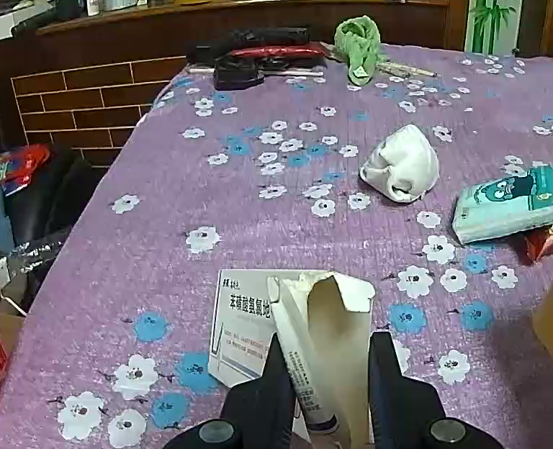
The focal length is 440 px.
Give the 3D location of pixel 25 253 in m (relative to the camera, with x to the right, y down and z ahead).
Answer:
(-0.476, 0.052, 0.738)

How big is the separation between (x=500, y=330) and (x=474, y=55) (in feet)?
2.235

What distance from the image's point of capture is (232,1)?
2.648ft

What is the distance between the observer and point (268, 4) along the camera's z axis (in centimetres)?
81.5

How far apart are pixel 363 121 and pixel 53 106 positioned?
87.6 centimetres

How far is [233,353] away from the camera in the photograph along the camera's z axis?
5.95 inches

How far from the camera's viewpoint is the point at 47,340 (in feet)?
0.742

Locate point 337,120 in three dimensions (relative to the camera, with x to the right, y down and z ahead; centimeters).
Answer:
(6.4, -11.2, 46.3)

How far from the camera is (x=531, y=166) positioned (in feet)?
1.232

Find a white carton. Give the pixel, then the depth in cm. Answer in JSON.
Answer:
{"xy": [325, 350], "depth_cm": 9.9}

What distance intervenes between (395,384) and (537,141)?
0.438 metres

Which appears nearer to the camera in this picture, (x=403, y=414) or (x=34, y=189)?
(x=403, y=414)

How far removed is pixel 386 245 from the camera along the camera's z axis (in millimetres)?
287

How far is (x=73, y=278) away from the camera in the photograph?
271mm

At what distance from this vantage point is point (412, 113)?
47.8 cm

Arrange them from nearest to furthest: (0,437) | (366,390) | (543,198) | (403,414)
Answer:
(403,414), (366,390), (0,437), (543,198)

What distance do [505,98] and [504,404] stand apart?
18.97 inches
